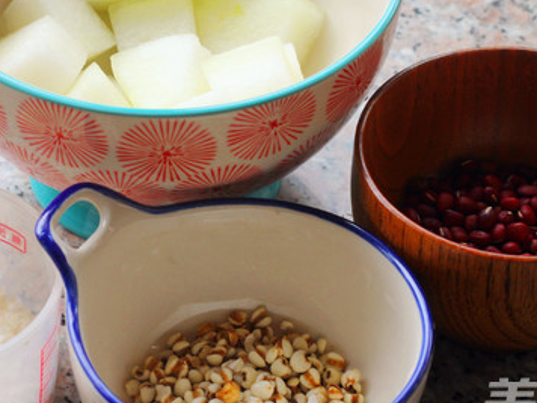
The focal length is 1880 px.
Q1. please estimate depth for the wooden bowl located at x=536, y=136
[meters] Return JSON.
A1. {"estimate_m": 0.664}

